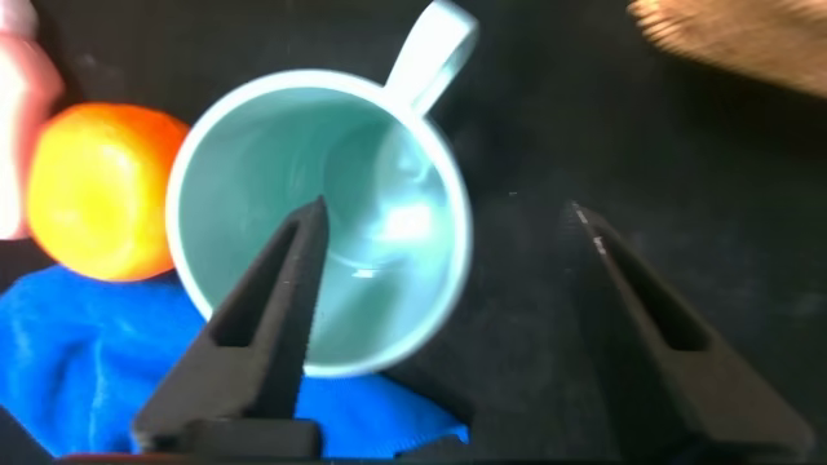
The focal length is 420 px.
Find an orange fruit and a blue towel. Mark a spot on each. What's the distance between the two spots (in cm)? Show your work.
Orange fruit: at (107, 144), depth ≈ 15.3 cm
Blue towel: at (96, 336), depth ≈ 20.2 cm
Gap across the image ≈ 9.2 cm
Depth gap = 20.2 − 15.3 = 4.9 cm
Distance = √(gap across the image² + depth gap²) = √(9.2² + 4.9²) = 10.4 cm
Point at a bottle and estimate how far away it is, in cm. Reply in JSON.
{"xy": [30, 78], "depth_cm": 17.9}
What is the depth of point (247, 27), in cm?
18.1
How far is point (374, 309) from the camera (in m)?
0.144
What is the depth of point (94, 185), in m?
0.156
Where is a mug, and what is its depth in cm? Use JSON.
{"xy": [314, 133], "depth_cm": 14.0}
